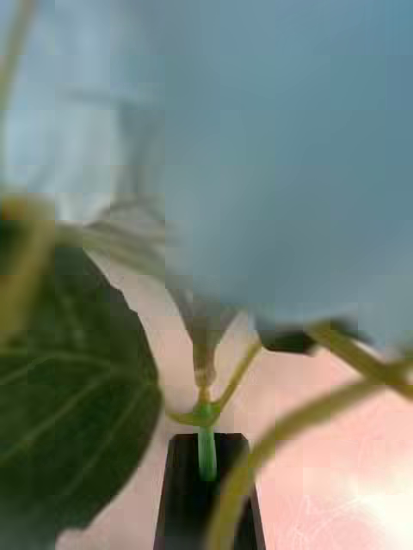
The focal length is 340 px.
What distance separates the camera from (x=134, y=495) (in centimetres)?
8.9

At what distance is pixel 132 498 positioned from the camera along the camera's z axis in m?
0.089
